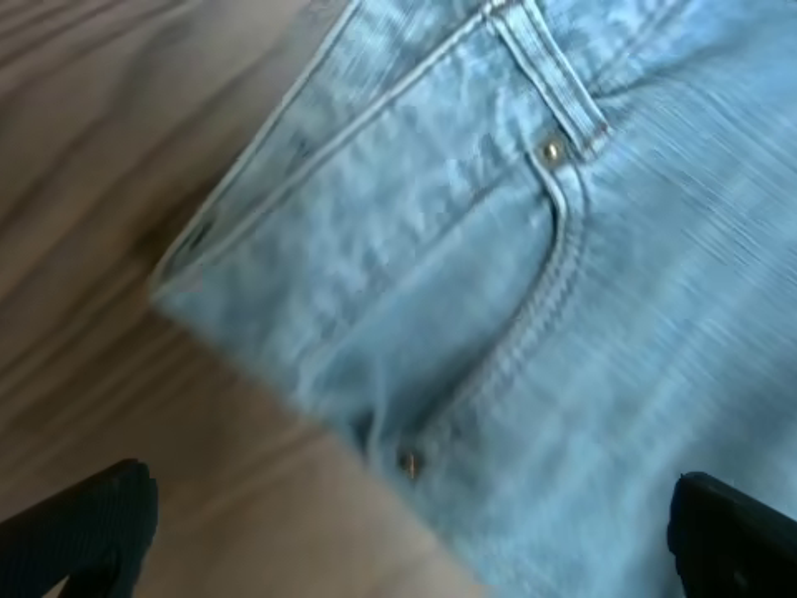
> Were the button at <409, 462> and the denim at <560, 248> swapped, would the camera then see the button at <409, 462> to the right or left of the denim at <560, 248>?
Right.
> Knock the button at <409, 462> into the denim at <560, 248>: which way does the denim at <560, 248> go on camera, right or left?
Right.
